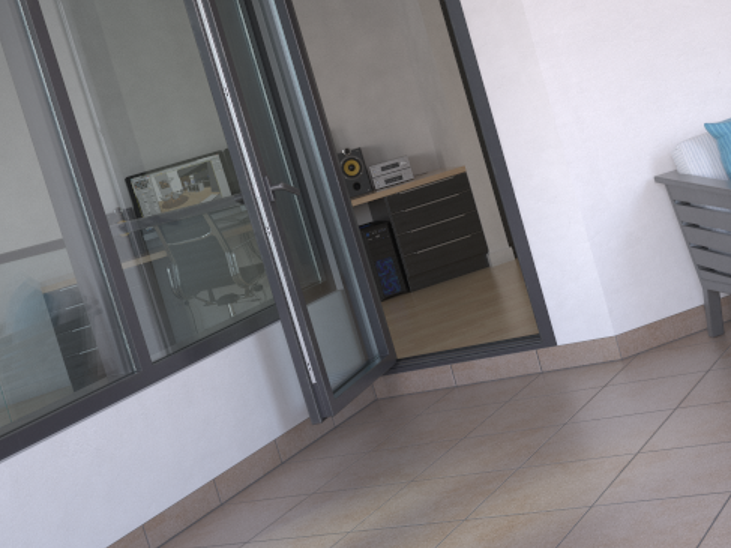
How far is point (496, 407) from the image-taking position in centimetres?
501

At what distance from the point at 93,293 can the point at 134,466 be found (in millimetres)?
597

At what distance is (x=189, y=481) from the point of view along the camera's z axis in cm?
470

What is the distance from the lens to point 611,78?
5095 millimetres

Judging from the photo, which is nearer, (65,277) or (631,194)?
(65,277)

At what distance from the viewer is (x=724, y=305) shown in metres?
5.25

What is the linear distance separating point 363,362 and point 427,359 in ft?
0.99

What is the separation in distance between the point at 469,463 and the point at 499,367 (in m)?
1.10

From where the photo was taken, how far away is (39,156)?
446 centimetres

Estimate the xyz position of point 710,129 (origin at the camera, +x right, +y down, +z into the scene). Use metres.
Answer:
(1.28, -0.53, 4.87)

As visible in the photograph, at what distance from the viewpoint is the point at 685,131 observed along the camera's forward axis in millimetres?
5179

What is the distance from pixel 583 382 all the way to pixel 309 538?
1390 mm

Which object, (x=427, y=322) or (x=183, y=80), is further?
(x=427, y=322)

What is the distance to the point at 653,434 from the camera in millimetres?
4086

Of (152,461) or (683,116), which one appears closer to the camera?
(152,461)

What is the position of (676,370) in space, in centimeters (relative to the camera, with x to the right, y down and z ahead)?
(112, 35, 476)

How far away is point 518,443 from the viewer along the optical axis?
14.6ft

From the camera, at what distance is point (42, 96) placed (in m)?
4.52

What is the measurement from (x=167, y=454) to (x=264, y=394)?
0.61 metres

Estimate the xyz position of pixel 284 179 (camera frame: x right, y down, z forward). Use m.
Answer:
(-0.31, -0.37, 5.18)

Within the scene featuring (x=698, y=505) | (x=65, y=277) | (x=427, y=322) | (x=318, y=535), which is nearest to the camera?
(x=698, y=505)

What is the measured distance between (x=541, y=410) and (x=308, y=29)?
18.2ft

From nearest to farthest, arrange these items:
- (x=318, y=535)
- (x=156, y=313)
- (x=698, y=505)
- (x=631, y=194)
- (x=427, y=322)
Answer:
(x=698, y=505)
(x=318, y=535)
(x=156, y=313)
(x=631, y=194)
(x=427, y=322)
